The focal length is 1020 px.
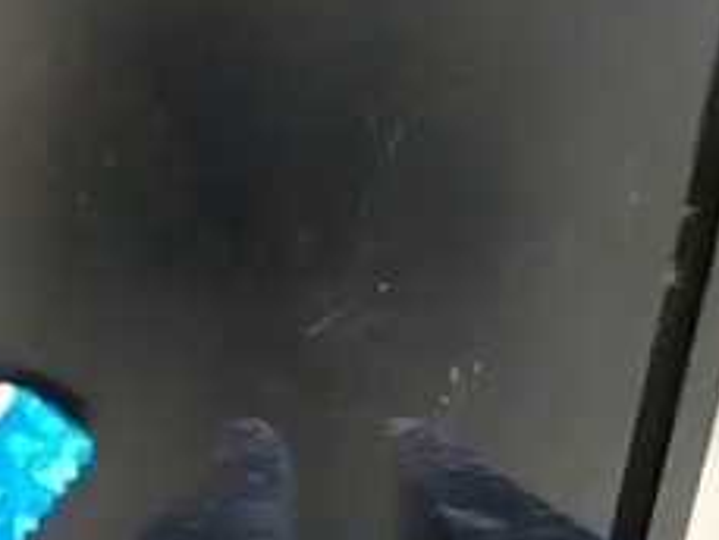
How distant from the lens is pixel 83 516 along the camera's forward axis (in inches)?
5.65

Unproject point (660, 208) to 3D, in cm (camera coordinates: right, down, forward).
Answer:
(4.1, -0.8, 14.8)

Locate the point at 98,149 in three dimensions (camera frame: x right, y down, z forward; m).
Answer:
(-0.034, -0.016, 0.129)

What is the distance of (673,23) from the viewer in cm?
14.1

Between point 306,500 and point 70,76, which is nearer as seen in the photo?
point 70,76

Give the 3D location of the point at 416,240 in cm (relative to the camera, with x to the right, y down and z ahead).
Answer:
(0.7, -0.4, 14.3)

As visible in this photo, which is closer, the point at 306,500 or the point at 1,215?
the point at 1,215

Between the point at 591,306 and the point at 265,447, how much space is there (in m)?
0.072

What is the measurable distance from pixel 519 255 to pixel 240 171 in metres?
0.041

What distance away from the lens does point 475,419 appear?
15.3cm

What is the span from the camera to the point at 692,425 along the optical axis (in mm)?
161

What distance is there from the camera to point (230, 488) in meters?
0.083

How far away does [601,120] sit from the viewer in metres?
0.143

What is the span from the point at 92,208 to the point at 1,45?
0.078 ft

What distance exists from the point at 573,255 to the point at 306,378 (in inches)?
1.62

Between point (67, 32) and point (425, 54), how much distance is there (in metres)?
0.046

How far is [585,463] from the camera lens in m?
0.158

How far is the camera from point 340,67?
134 millimetres

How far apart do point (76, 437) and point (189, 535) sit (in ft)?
0.231

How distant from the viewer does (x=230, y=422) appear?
0.144m
